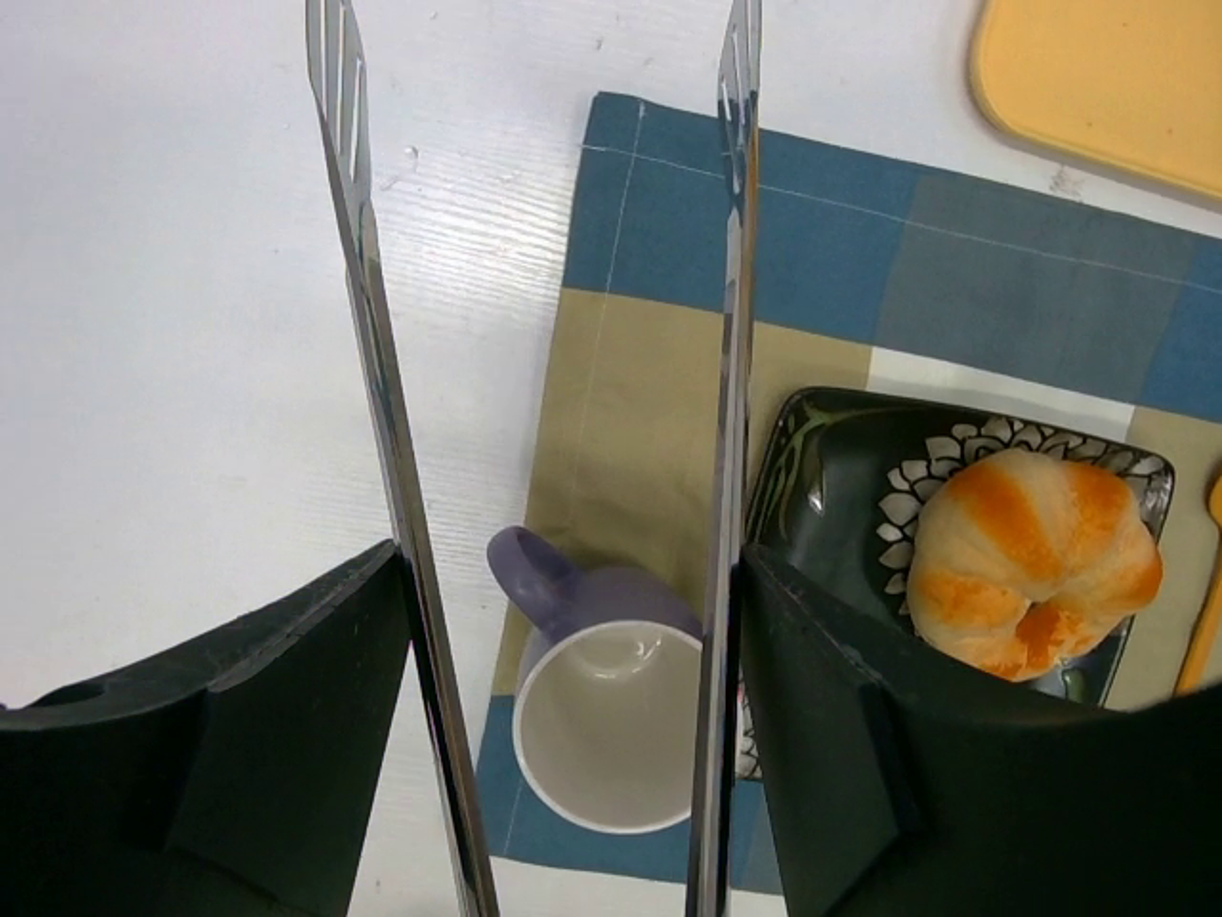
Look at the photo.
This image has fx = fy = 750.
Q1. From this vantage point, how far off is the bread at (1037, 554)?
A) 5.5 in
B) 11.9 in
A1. B

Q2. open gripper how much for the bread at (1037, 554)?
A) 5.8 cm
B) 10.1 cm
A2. B

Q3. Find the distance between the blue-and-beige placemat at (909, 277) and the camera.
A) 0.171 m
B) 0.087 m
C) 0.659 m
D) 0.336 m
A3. D

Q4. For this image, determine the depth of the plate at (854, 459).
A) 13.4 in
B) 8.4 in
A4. A

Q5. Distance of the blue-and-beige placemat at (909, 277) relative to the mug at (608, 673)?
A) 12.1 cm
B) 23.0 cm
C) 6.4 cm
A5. B

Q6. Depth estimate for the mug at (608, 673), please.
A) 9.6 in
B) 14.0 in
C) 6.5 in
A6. B

